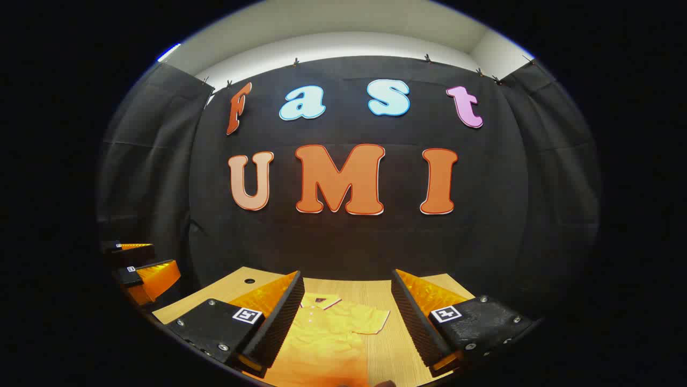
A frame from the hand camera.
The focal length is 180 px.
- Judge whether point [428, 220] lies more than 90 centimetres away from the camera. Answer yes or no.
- No.
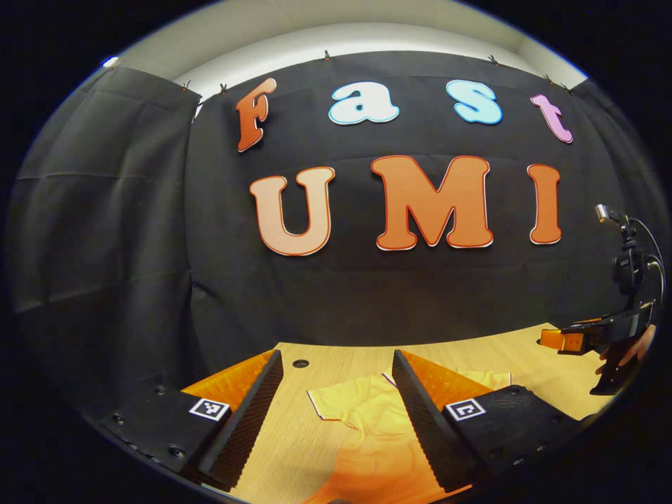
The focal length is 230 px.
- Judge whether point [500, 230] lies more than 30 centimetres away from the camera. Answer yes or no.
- Yes.
